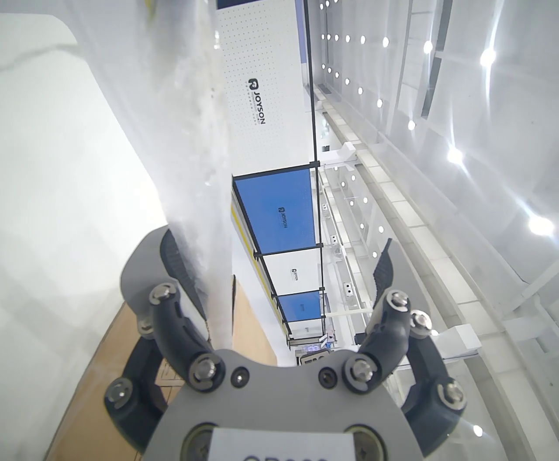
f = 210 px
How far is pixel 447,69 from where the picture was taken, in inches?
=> 308.5 inches
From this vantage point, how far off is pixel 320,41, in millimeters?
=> 14736 millimeters
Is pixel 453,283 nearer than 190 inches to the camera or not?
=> nope
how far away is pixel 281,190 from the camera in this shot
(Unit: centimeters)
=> 270.2 centimeters
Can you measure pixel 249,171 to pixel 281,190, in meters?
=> 0.467 meters
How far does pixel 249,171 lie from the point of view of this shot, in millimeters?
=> 2503 millimeters
